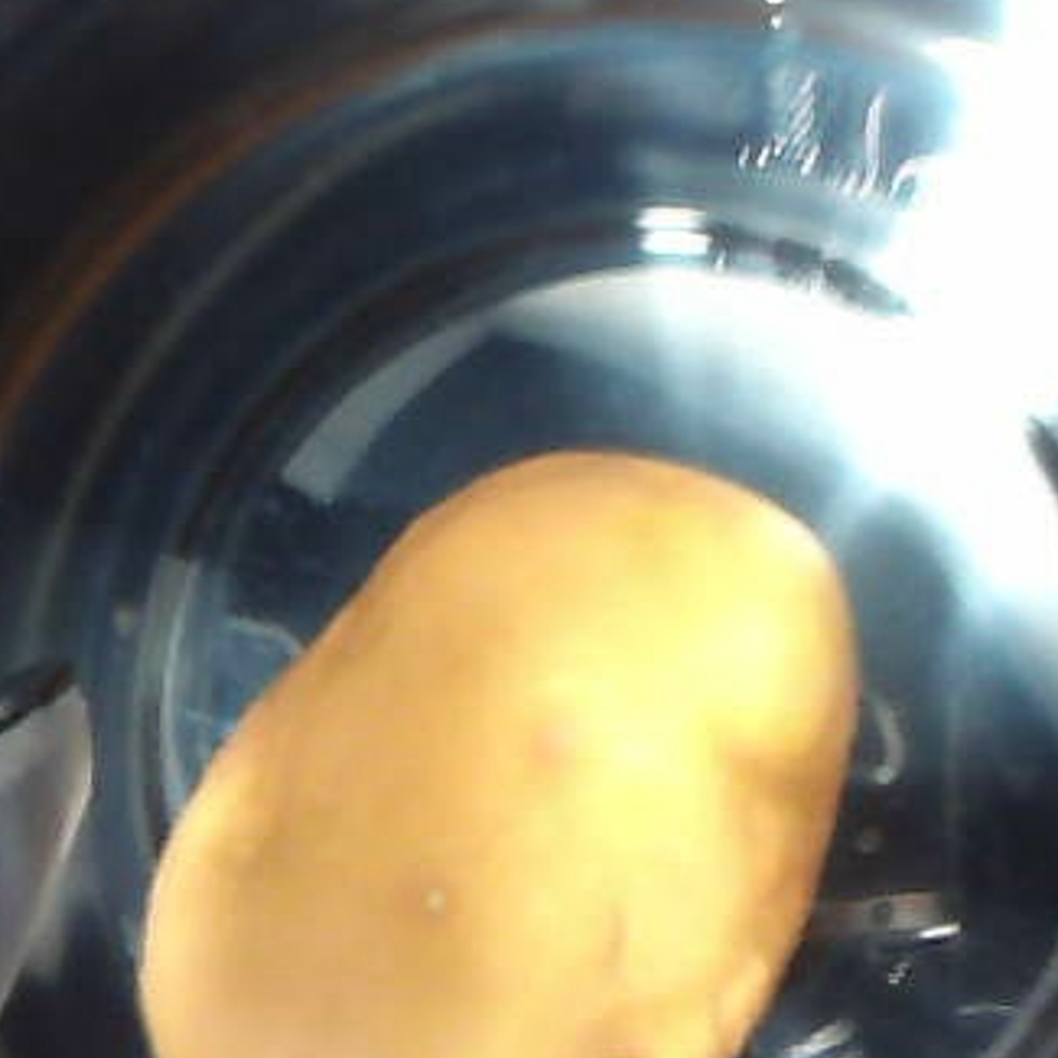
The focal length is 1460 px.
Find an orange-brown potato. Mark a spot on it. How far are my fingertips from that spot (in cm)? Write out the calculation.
Where the fingertips would meet: at (601, 698), depth ~ 13.4 cm
Orange-brown potato: at (545, 743), depth ~ 13.1 cm
Forward = object depth - fingertip depth = 13.1 - 13.4 = -0.3 cm
Right of the fingertips ~ -0.5 cm
Down from the fingertips ~ 0.3 cm
Distance = sqrt(forward**2 + right**2 + down**2) = sqrt((-0.3)**2 + (-0.5)**2 + 0.3**2) = 0.7 cm
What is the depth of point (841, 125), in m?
0.201
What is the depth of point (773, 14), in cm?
18.9
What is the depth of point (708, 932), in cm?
12.7
